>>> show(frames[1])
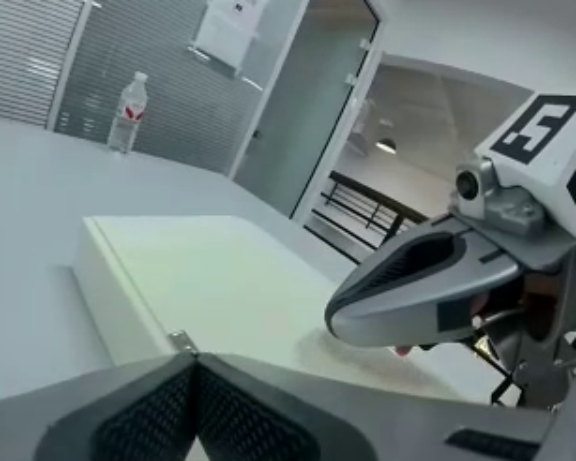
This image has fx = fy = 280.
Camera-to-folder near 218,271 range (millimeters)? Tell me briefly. The camera is 230 millimetres from the folder near 218,271.
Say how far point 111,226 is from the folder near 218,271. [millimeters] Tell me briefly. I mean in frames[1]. roughly 99 millimetres
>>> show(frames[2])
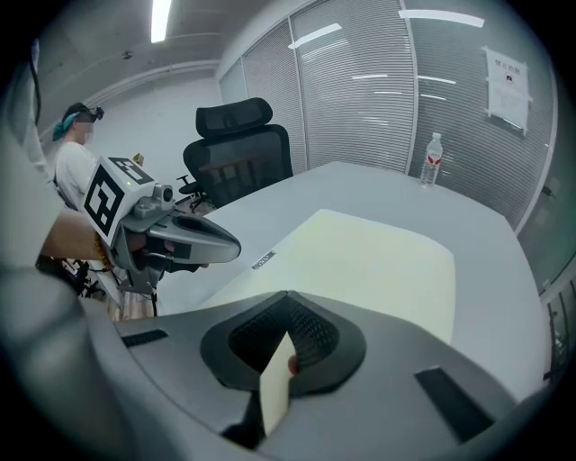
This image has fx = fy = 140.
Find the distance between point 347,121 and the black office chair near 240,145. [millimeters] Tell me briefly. Somewhere around 1036 millimetres.
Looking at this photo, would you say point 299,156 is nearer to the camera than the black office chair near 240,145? no
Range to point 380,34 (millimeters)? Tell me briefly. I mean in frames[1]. Its depth is about 2164 millimetres.
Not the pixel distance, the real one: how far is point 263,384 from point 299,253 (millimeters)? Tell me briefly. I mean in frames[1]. Close to 519 millimetres.
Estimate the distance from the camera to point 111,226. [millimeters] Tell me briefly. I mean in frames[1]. Roughly 203 millimetres from the viewpoint.
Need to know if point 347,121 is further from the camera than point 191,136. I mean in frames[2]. no
